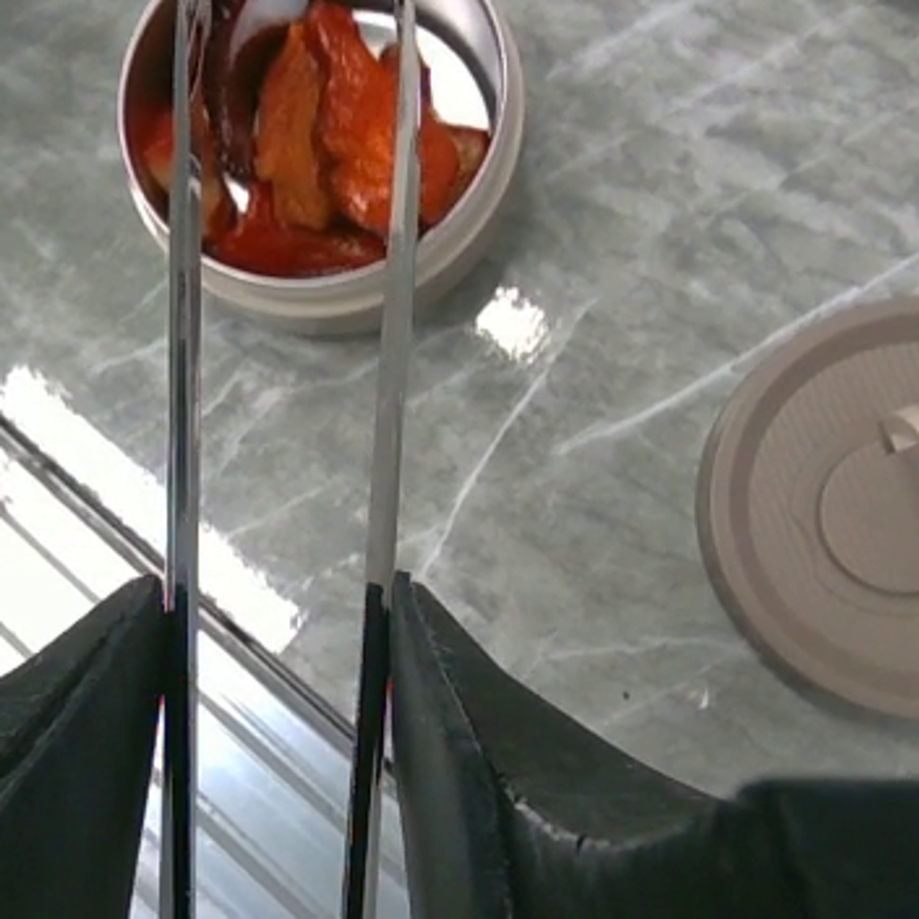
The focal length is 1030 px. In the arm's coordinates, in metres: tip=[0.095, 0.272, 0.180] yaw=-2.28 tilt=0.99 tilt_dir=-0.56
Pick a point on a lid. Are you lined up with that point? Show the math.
Lid: at (912, 484)
Spot straight below the gripper: (423, 592)
Gap right in the picture ≈ 0.134 m
Gap up in the picture ≈ 0.029 m
Picture right, in the arm's axes = (cos(yaw), sin(yaw)) = (cos(-2.28), sin(-2.28)) = (-0.651, -0.759)
Picture up, in the arm's axes = (-sin(yaw), cos(yaw)) = (0.759, -0.651)
Move = gap right × picture right + gap up × picture up = 0.134 × (-0.651, -0.759) + 0.029 × (0.759, -0.651) = (-0.065, -0.121) m
New position = tip + move = (0.095, 0.272) + (-0.065, -0.121) = (0.030, 0.151) m
Length of the move = √((-0.065)² + (-0.121)²) = 0.137 m
Lined up (within 0.02 m)? 0.137 ≥ 0.02, so no
